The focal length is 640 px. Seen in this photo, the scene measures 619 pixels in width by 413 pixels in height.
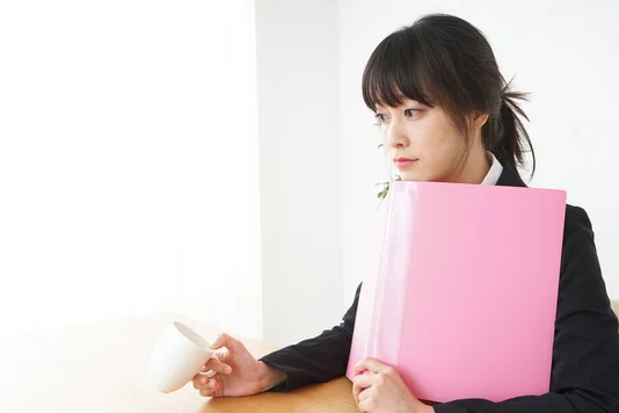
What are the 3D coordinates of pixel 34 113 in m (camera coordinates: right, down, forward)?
(-1.04, -0.35, 2.39)

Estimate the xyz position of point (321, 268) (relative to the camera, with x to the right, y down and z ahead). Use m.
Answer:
(0.07, 0.34, 3.45)

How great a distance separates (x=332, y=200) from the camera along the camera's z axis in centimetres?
347

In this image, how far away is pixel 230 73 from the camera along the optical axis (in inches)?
116

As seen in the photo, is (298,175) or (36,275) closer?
(36,275)

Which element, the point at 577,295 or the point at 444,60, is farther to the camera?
the point at 444,60

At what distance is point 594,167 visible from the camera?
2.30 metres

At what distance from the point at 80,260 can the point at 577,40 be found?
2.07 m

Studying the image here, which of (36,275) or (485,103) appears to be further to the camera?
(36,275)

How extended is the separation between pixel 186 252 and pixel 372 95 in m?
1.99

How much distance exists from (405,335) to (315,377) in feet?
0.77

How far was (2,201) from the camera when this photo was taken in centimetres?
233

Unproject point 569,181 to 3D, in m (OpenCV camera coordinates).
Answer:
(0.97, -0.09, 2.38)

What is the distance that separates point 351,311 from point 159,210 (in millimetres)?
1824

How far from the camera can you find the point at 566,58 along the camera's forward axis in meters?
2.36

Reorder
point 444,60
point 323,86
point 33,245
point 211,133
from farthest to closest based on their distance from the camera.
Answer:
1. point 323,86
2. point 211,133
3. point 33,245
4. point 444,60

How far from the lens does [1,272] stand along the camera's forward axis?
234 cm

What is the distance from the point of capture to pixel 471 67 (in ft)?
3.08

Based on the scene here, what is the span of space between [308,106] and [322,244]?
2.44ft

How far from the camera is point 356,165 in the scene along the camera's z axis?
3.37 meters

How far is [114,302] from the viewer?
103 inches

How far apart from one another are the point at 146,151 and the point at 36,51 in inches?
22.6

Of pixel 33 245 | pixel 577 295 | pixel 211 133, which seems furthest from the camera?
pixel 211 133
